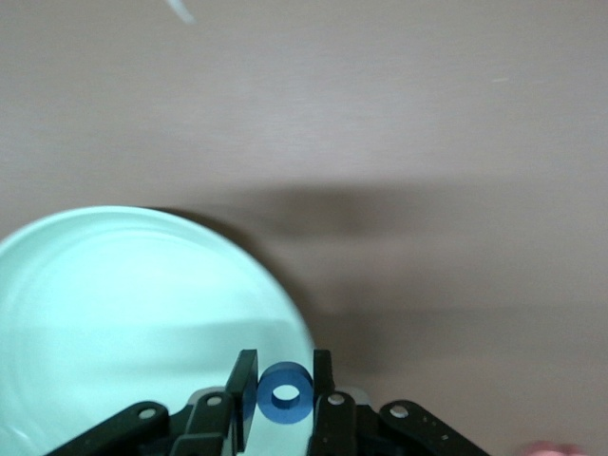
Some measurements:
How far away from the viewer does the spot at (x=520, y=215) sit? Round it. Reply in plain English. Estimated at 20cm.
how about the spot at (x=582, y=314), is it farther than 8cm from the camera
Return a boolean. True
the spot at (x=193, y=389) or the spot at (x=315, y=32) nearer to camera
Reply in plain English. The spot at (x=315, y=32), I think.
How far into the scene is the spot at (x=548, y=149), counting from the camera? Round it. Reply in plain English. Approximately 19cm.
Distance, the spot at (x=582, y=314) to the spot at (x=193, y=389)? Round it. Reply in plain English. approx 23cm
